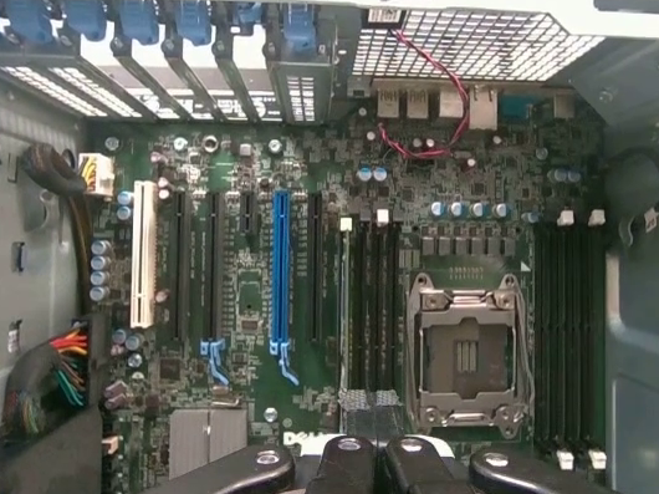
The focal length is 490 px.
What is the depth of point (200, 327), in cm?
30.0
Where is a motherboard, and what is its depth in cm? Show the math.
Pixel: (295, 280)
Opposite edges: (107, 311), (536, 283)
Size in the image = √((536 − 107)² + (311 − 283)²) = 430 px
Physical size ≈ 26.8 cm
Depth = focal length × physical size ÷ size in the image = 490 × 26.8 ÷ 430 = 30.5 cm
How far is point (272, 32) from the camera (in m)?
0.20
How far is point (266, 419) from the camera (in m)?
0.30
